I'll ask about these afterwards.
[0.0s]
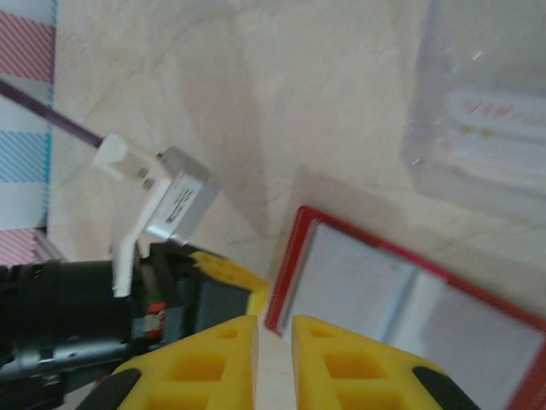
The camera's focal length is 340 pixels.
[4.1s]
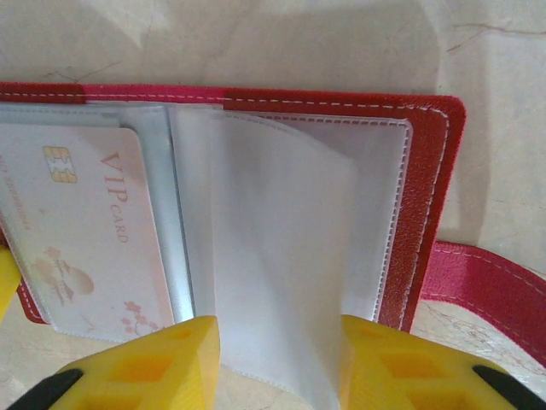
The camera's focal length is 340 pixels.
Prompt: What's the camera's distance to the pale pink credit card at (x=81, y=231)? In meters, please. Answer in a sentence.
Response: The distance between the lens and the pale pink credit card at (x=81, y=231) is 0.110m.

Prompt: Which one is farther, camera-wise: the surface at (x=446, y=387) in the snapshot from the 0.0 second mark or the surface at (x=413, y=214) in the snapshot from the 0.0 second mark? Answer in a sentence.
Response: Ranking the surface at (x=446, y=387) in the snapshot from the 0.0 second mark and the surface at (x=413, y=214) in the snapshot from the 0.0 second mark by depth, the farther comes out as the surface at (x=413, y=214) in the snapshot from the 0.0 second mark.

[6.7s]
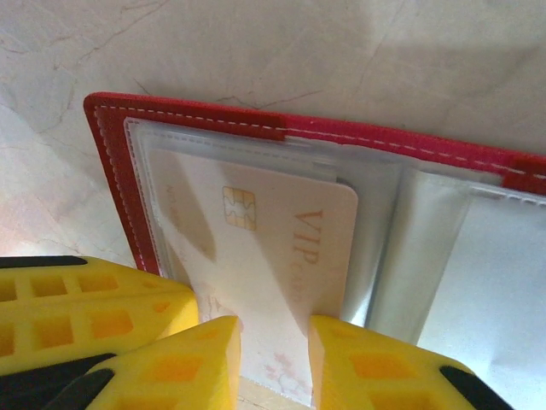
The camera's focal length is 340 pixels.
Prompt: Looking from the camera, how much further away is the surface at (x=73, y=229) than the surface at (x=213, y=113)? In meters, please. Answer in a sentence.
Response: From the viewpoint, the surface at (x=73, y=229) is farther than the surface at (x=213, y=113) by approximately 0.076m.

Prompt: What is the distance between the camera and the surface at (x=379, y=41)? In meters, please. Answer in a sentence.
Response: The surface at (x=379, y=41) has a depth from the camera of 0.061m.

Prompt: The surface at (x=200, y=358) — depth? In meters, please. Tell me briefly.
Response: The surface at (x=200, y=358) is at a depth of 0.068m.

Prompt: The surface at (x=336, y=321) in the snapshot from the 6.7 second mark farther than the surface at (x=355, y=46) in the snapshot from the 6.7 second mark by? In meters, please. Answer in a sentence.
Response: Depth-wise, the surface at (x=336, y=321) in the snapshot from the 6.7 second mark exceeds the surface at (x=355, y=46) in the snapshot from the 6.7 second mark by 0.020m.

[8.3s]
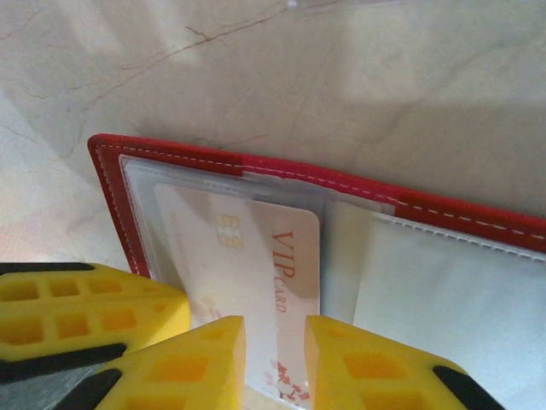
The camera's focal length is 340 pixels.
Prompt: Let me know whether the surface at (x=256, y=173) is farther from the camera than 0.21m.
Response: No

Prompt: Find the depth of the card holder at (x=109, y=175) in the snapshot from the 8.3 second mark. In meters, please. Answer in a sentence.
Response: In camera coordinates, the card holder at (x=109, y=175) in the snapshot from the 8.3 second mark has a depth of 0.118m.

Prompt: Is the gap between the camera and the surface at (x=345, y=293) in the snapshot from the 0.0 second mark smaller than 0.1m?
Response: No

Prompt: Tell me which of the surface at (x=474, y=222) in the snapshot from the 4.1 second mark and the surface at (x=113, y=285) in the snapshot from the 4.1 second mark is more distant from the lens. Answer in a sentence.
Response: Between the surface at (x=474, y=222) in the snapshot from the 4.1 second mark and the surface at (x=113, y=285) in the snapshot from the 4.1 second mark, the greater distance from the camera belongs to the surface at (x=113, y=285) in the snapshot from the 4.1 second mark.

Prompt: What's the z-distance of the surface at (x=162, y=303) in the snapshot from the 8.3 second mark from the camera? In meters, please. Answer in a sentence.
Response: The surface at (x=162, y=303) in the snapshot from the 8.3 second mark appears at a camera distance of 0.114m.

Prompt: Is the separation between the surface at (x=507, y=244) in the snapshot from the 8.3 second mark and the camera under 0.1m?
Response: Yes

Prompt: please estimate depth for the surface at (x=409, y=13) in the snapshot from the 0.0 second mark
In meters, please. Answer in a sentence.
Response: From where the picture was taken, the surface at (x=409, y=13) in the snapshot from the 0.0 second mark is about 0.187m away.

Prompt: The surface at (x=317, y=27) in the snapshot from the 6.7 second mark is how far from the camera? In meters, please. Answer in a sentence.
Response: The surface at (x=317, y=27) in the snapshot from the 6.7 second mark sits 0.065m from the camera.

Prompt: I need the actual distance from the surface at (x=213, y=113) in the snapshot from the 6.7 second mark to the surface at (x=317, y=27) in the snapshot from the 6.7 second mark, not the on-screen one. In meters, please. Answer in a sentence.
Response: The surface at (x=317, y=27) in the snapshot from the 6.7 second mark lies at a distance from the surface at (x=213, y=113) in the snapshot from the 6.7 second mark of about 0.028m.

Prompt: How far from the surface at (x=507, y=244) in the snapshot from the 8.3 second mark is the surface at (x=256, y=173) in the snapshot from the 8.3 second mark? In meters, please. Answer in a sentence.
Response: Going straight from the surface at (x=256, y=173) in the snapshot from the 8.3 second mark to the surface at (x=507, y=244) in the snapshot from the 8.3 second mark covers 0.059m.

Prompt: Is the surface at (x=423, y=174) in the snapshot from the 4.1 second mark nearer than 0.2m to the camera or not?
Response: Yes

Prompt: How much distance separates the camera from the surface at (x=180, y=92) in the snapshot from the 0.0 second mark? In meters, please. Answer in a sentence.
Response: Judging by eye, the surface at (x=180, y=92) in the snapshot from the 0.0 second mark is 0.321m from the camera.

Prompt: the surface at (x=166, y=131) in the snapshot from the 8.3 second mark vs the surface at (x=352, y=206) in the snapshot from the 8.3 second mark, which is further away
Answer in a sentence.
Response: Of the surface at (x=166, y=131) in the snapshot from the 8.3 second mark and the surface at (x=352, y=206) in the snapshot from the 8.3 second mark, the one farther from the camera is the surface at (x=166, y=131) in the snapshot from the 8.3 second mark.

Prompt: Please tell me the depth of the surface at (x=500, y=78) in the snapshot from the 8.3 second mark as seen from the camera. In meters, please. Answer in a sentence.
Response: Relative to the camera, the surface at (x=500, y=78) in the snapshot from the 8.3 second mark sits at a depth of 0.060m.

